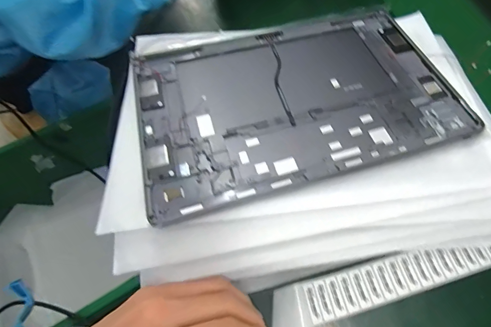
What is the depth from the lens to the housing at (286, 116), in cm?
30.8
